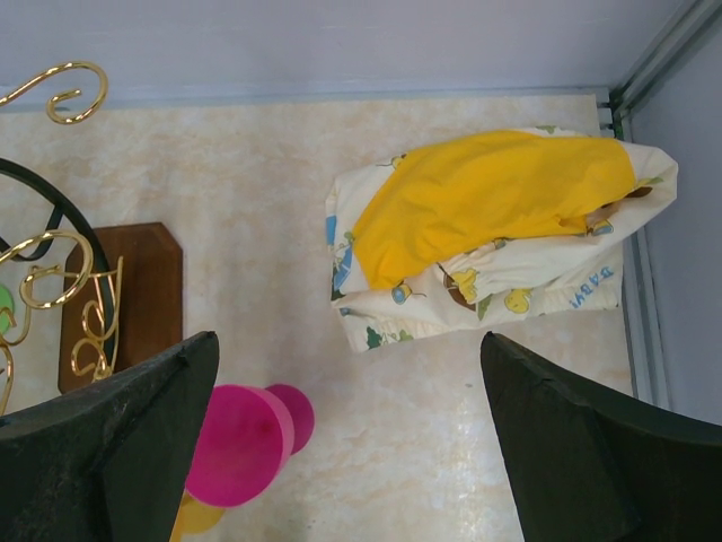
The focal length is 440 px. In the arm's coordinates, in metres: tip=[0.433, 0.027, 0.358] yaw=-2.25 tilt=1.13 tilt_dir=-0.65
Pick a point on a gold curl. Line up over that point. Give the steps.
Gold curl: at (79, 64)
Where the gripper would land: (370, 374)
Offset right in the image ~ -0.183 m
Offset up in the image ~ 0.185 m
Image right, in the arm's axes = (cos(yaw), sin(yaw)) = (cos(-2.25), sin(-2.25)) = (-0.628, -0.778)
Image up, in the arm's axes = (-sin(yaw), cos(yaw)) = (0.778, -0.628)
Move = offset right * image right + offset up * image up = -0.183 * (-0.628, -0.778) + 0.185 * (0.778, -0.628) = (0.259, 0.026) m
Goal = tip + move = (0.433, 0.027) + (0.259, 0.026) = (0.692, 0.053) m
Length of the move = sqrt(0.259**2 + 0.026**2) = 0.260 m
Lined up to begin with (within 0.02 m)? 0.260 >= 0.02, so no
